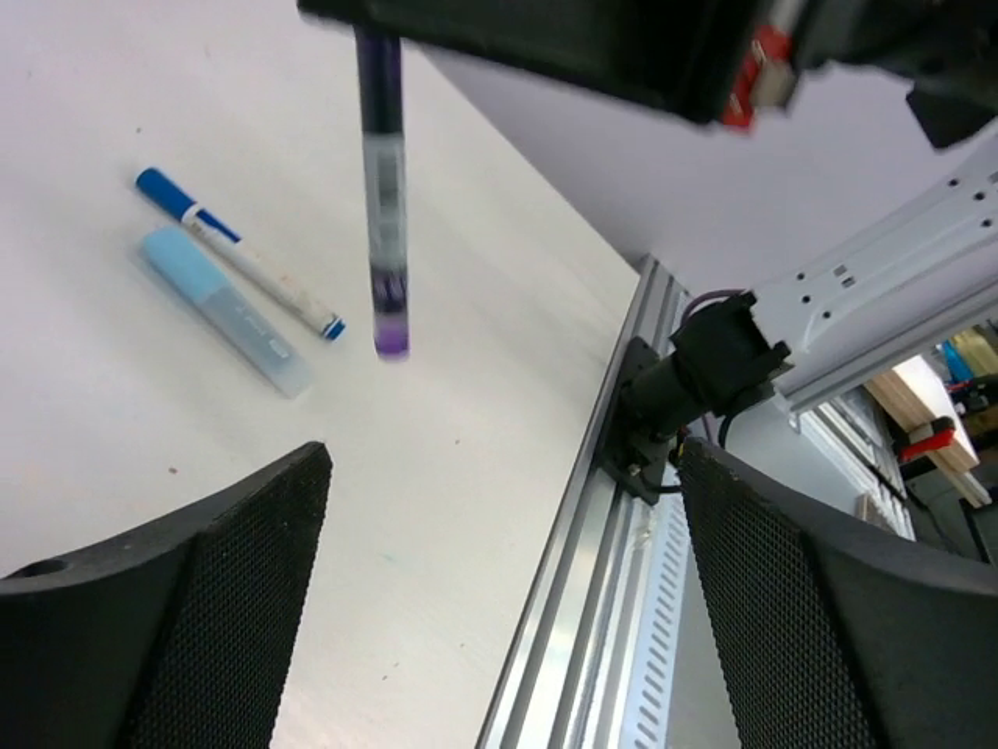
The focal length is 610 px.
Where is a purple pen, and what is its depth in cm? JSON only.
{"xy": [379, 53], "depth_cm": 11.6}
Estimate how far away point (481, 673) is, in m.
0.340
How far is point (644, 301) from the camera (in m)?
0.721
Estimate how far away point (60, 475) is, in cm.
25.9
